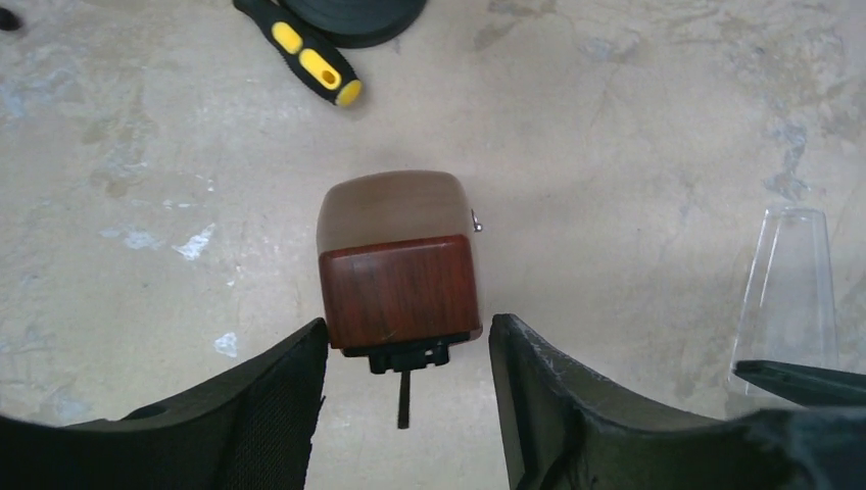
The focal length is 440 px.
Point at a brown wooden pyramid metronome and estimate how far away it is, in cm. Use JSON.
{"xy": [416, 267], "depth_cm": 10.8}
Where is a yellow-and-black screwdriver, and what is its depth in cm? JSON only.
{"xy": [317, 63], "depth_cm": 26.5}
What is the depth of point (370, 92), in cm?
29.7
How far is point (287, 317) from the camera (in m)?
0.298
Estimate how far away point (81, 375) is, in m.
0.288
